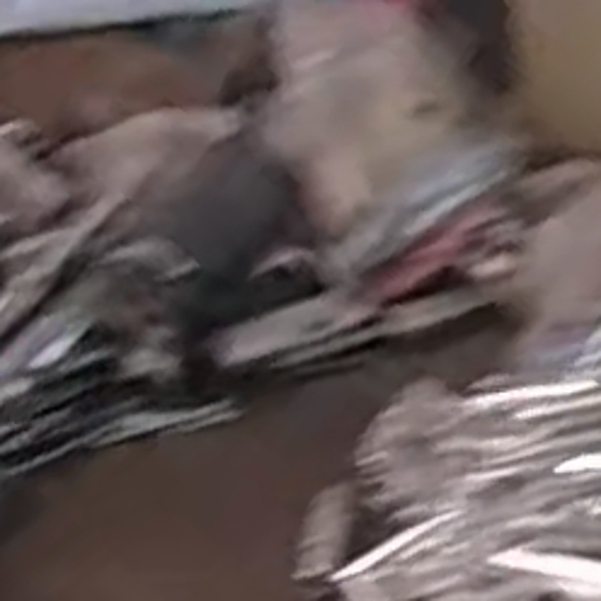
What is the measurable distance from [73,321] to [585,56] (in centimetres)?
35.1

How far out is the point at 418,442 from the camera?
0.57m

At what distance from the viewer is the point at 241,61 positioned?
30.39 inches

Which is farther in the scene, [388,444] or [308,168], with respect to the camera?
[308,168]

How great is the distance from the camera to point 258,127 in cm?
71.6

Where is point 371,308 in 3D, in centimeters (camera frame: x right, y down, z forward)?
(3.2, 0.4, 65.5)

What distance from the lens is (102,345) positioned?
2.051ft

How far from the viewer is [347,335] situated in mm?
650

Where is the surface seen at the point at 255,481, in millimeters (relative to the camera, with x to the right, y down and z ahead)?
(-18, 74, 599)

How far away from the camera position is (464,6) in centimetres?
89.7

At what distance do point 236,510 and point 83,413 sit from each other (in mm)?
80

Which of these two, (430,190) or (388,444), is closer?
(388,444)

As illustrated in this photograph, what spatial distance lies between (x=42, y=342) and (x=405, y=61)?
0.768 feet

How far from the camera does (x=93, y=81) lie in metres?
0.73

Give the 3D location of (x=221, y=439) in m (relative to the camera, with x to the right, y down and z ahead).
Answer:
(-0.033, 0.059, 0.616)

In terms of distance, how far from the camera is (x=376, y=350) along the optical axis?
646 millimetres

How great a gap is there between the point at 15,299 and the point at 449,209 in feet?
0.66

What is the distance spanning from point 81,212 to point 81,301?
0.306 feet

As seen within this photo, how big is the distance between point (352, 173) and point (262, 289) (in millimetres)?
72

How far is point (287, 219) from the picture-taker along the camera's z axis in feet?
2.30
